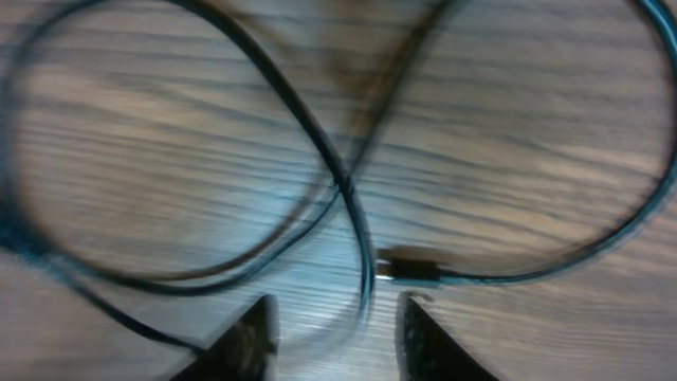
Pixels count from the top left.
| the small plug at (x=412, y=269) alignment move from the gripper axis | right by 1.3 inches, then down by 1.2 inches |
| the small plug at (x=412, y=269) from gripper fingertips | 2.8 inches |
